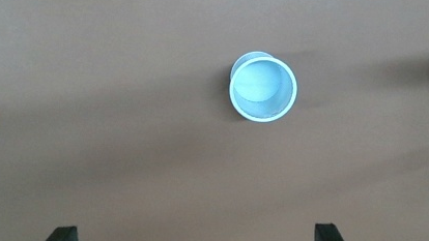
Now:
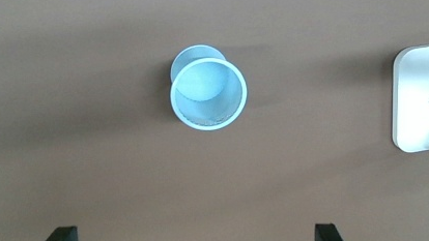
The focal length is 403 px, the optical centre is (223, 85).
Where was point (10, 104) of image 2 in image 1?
[97, 104]
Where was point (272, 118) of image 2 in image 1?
[324, 119]
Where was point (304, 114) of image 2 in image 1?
[354, 115]
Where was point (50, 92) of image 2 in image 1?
[129, 93]
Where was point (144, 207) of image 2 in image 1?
[207, 200]
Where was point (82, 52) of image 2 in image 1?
[156, 58]
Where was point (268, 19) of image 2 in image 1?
[318, 27]
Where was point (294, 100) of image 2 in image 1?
[345, 102]
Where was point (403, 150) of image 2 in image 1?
out of view
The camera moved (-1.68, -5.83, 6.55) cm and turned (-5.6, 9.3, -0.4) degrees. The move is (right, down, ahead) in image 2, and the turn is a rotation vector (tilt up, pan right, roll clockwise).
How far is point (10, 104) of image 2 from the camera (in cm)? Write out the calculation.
In image 1: (97, 104)
Lens distortion: small
Corrected for the turn = (97, 104) rotated by (5.6, -9.3, 0.4) degrees = (21, 63)
Parallax in y = 63 − 104 = -41 px
Pixels from centre = 63 − 85 = -22 px
Depth = (focal length × move down − pixels from centre × move ahead) / parallax = (403 × (-5.83) − (-22) × 6.55) / (-41) = (-2349.49 − (-144.1)) / (-41) = -2205.39 / (-41) = 53.8 cm
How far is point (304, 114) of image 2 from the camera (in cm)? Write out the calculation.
In image 1: (354, 115)
Lens distortion: small
Corrected for the turn = (354, 115) rotated by (5.6, -9.3, 0.4) degrees = (284, 76)
Parallax in y = 76 − 114 = -38 px
Pixels from centre = 76 − 85 = -9 px
Depth = (focal length × move down − pixels from centre × move ahead) / parallax = (403 × (-5.83) − (-9) × 6.55) / (-38) = (-2349.49 − (-58.95)) / (-38) = -2290.54 / (-38) = 60.3 cm
